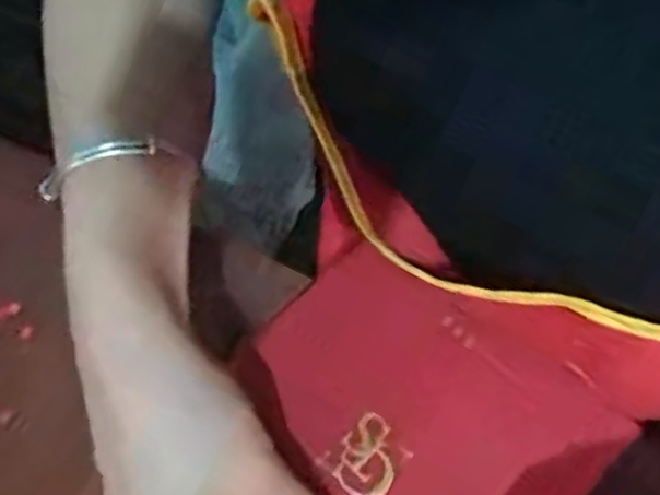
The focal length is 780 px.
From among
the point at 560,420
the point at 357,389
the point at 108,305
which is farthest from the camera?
the point at 357,389

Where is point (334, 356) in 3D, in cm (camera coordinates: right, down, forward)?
(0.3, 4.7, 33.2)

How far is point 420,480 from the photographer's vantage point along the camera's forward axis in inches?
11.89

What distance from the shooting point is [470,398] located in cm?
31.2

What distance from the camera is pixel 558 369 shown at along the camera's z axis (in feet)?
0.996

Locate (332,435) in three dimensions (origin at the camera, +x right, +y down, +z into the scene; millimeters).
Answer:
(2, 79, 324)

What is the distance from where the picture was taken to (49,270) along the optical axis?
1.240 ft

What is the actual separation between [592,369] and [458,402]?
5.4cm

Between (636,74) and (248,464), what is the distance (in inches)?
6.49

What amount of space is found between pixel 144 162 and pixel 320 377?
0.375 ft

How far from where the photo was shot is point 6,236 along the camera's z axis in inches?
15.30

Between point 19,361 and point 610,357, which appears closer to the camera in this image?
point 610,357

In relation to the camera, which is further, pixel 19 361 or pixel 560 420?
pixel 19 361

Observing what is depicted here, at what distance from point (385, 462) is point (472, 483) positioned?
36mm

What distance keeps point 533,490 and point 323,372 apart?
9.8 cm

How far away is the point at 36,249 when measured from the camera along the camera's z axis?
387 mm

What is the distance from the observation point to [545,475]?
0.958 feet

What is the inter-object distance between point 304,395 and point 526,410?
3.62 inches

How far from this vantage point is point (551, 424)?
0.974 feet

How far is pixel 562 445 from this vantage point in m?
0.294

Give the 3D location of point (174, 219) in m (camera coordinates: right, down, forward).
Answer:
(-0.056, -0.010, 0.287)

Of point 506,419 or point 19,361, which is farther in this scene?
point 19,361

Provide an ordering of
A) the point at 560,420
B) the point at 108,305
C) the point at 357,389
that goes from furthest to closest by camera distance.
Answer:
the point at 357,389 → the point at 560,420 → the point at 108,305
